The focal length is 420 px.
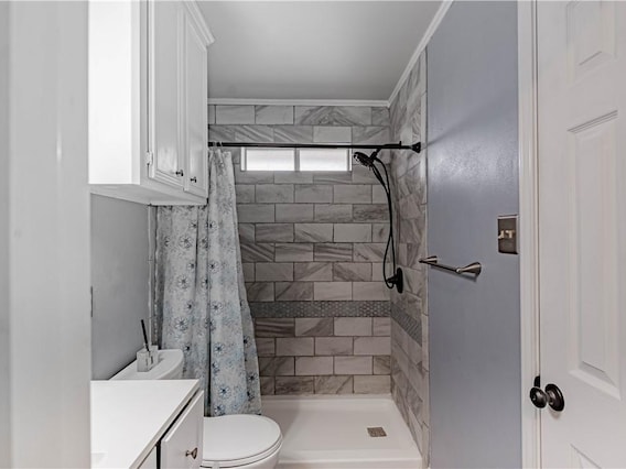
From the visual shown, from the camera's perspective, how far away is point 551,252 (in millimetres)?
1071

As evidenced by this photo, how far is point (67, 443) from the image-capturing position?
329 mm

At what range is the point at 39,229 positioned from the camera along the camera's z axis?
30 centimetres

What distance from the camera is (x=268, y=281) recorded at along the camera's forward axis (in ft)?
10.4

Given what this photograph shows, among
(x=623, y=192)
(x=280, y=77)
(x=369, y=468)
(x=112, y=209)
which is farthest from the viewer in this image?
(x=280, y=77)

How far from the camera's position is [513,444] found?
4.18ft

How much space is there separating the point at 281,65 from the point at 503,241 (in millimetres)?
1797

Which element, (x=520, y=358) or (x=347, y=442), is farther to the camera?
(x=347, y=442)

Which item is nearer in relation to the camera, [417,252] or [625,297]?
[625,297]

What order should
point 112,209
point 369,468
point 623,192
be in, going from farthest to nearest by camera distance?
point 369,468
point 112,209
point 623,192

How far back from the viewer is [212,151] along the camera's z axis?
8.15ft

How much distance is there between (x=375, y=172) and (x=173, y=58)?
1.69 m

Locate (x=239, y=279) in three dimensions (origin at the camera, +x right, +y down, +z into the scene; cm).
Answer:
(-44, 27, 256)

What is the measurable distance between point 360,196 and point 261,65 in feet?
3.82

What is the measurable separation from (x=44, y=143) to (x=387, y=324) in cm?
304

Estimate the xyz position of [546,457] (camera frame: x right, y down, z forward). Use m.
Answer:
(0.62, 0.59, 1.10)

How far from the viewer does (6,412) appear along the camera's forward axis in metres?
0.27

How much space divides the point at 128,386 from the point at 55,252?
4.18ft

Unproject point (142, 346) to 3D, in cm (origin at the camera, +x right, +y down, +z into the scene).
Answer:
(-90, 59, 227)

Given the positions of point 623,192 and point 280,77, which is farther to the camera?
point 280,77

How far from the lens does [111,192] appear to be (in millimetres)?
1715

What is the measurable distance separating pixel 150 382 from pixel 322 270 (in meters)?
1.85

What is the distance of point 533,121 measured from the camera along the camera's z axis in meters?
1.14
